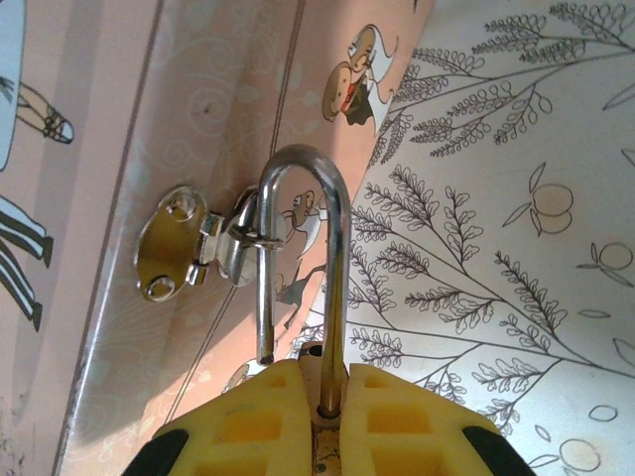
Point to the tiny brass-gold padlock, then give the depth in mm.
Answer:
(337, 278), 76 mm

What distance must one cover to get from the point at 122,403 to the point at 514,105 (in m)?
0.123

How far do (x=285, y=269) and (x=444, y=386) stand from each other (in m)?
0.062

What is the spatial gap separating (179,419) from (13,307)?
0.049m

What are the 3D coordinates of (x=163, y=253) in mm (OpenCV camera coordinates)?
(-26, 3, 65)

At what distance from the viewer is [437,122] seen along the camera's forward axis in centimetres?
11.8

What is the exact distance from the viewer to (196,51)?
5.5 cm

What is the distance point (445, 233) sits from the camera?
0.118 meters

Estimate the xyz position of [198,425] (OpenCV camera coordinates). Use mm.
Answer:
(-21, 32, 65)

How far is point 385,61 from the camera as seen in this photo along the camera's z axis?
0.366 ft

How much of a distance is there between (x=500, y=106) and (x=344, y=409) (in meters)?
0.091

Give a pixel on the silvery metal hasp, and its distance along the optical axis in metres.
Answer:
(173, 243), 0.066 metres

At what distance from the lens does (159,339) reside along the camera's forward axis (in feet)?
0.270

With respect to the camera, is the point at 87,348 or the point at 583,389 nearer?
the point at 87,348

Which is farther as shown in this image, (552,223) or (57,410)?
(552,223)

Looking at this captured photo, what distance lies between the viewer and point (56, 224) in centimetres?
6.5

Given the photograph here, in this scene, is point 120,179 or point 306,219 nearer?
point 120,179

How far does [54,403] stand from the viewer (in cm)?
7.9

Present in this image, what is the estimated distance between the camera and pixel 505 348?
0.367ft
